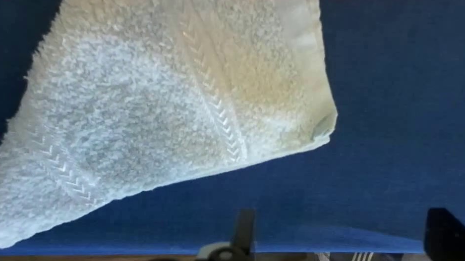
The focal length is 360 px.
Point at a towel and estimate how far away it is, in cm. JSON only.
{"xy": [176, 94], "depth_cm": 20.5}
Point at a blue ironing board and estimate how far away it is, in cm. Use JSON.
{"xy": [458, 73], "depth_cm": 23.7}
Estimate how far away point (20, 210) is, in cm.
20.3
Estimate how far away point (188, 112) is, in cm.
21.0
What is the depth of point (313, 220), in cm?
26.0
